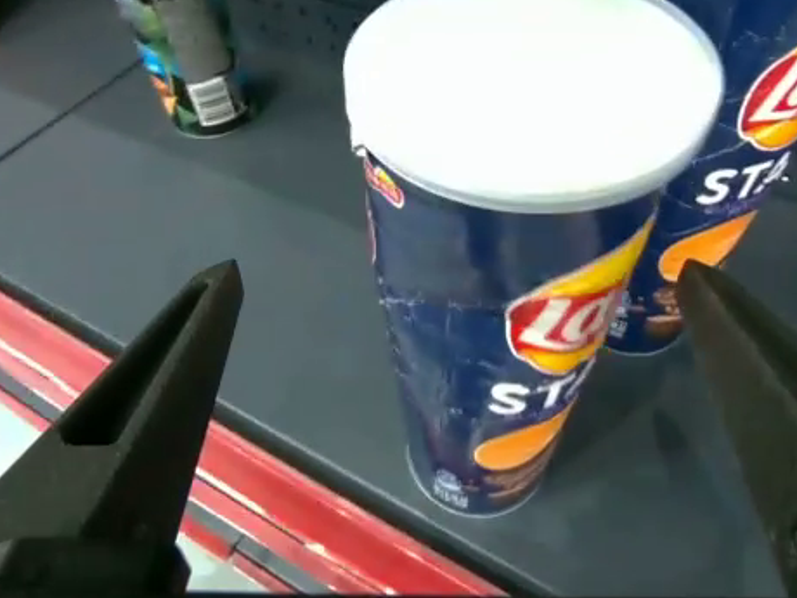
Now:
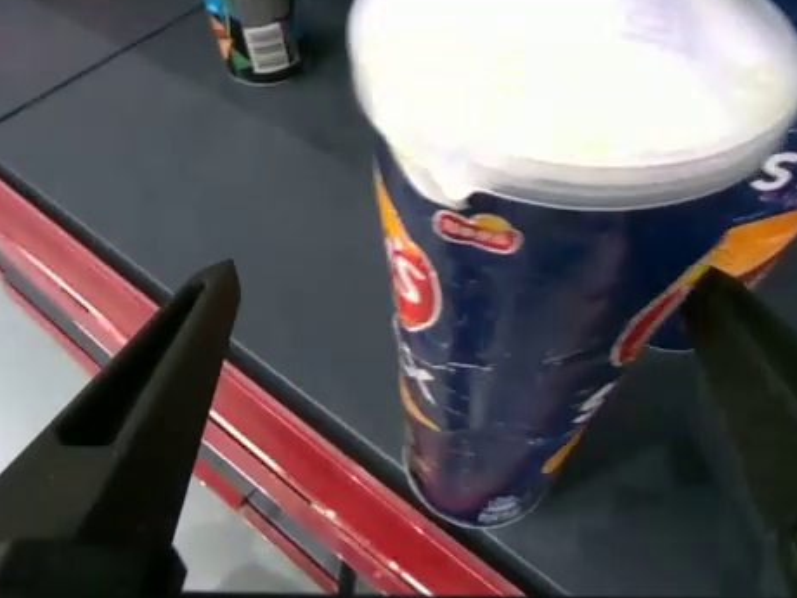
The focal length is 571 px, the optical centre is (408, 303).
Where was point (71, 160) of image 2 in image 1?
[24, 233]
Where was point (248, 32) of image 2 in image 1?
[192, 88]
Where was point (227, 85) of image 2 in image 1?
[175, 141]
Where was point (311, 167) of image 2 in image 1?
[270, 214]
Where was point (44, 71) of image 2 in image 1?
out of view
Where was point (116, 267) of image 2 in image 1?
[85, 339]
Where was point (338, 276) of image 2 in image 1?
[313, 321]
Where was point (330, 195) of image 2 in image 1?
[293, 240]
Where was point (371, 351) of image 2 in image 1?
[355, 392]
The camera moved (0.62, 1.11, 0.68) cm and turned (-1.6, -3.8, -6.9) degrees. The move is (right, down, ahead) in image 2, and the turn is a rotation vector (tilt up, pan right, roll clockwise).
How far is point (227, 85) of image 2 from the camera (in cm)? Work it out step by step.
Match in image 1: (175, 141)
Lens distortion: small
With the camera's turn undone = (175, 141) rotated by (1.6, 3.8, 6.9) degrees = (238, 103)
Disparity in y = 103 - 85 = 18 px
Pixels from centre = 103 - 303 = -200 px
Depth = (focal length × move down - pixels from centre × move ahead) / disparity = (571 × 1.11 - (-200) × 0.68) / 18 = (633.81 - (-136)) / 18 = 769.81 / 18 = 42.8 cm
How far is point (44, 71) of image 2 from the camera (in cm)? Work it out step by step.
Match in image 1: out of view, so can't triangulate
Depth by eye ≈ 45.0 cm
